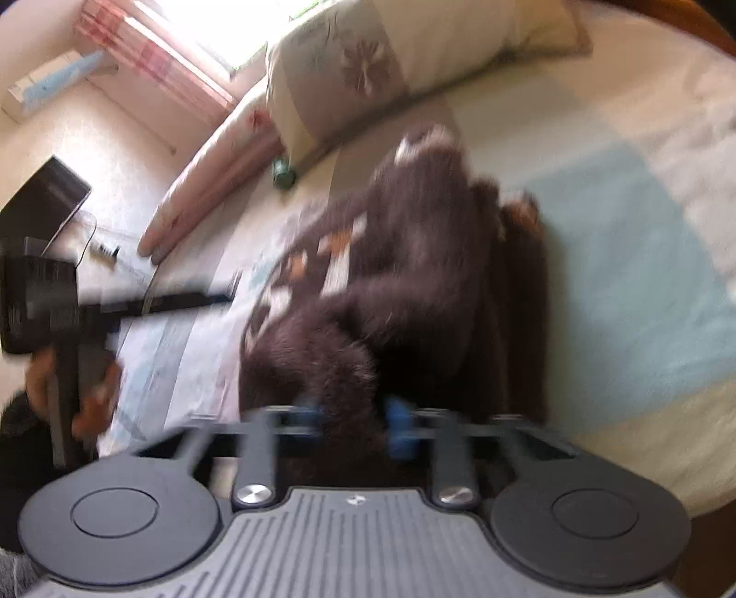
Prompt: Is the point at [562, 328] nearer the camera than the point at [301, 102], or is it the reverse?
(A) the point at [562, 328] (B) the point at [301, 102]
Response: (A)

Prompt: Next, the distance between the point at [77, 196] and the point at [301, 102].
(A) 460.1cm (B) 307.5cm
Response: (B)

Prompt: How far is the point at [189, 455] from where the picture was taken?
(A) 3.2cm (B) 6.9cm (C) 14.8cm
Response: (B)

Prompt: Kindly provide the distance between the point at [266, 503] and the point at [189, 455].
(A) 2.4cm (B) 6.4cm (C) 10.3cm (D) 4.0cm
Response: (A)

